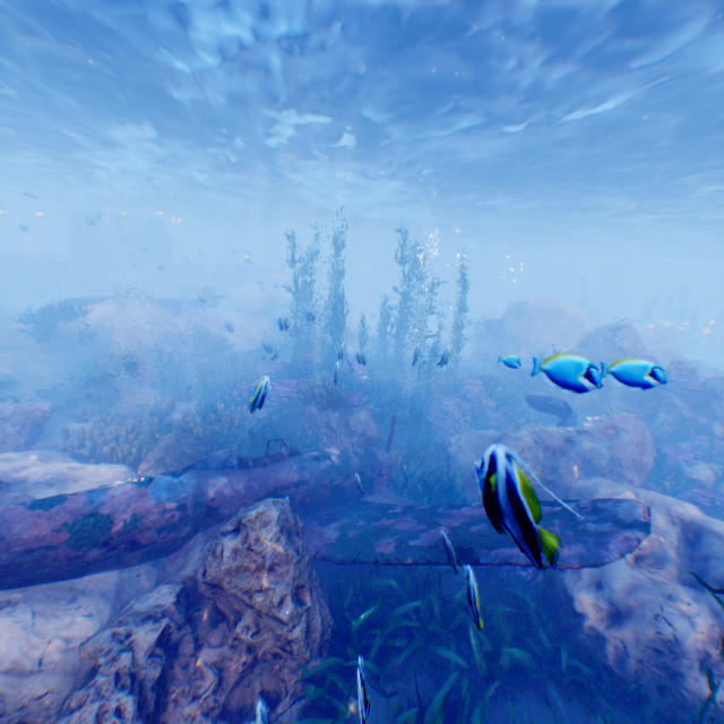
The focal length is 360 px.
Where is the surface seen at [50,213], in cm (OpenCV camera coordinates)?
(-4894, -2336, 5684)

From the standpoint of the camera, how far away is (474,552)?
199 inches

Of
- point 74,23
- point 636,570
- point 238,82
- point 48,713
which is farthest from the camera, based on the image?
point 238,82

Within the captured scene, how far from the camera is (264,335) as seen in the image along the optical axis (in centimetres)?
3247

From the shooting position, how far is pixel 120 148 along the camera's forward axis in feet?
75.9

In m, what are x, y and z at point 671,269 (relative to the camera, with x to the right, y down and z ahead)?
(55.98, -16.68, 65.50)

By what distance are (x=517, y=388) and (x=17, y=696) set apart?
1855 cm

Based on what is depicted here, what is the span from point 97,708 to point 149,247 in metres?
47.8

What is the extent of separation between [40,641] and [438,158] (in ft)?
76.8

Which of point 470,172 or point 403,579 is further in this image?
point 470,172

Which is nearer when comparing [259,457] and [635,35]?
[259,457]

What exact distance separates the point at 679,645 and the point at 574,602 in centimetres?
127

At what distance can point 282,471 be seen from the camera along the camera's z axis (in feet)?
25.0

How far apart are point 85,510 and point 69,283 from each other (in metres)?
42.9

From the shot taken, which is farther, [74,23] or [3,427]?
[74,23]

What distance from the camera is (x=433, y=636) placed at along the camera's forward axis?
575cm

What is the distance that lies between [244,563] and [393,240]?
184ft

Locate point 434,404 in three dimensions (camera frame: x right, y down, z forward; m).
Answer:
(3.36, 1.95, 16.67)

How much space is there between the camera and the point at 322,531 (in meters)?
6.99

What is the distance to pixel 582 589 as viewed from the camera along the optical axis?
5836 millimetres

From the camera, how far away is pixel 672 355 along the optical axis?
22875 millimetres

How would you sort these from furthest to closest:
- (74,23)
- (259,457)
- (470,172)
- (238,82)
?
(470,172) > (238,82) > (74,23) > (259,457)

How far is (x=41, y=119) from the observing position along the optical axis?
19.4m
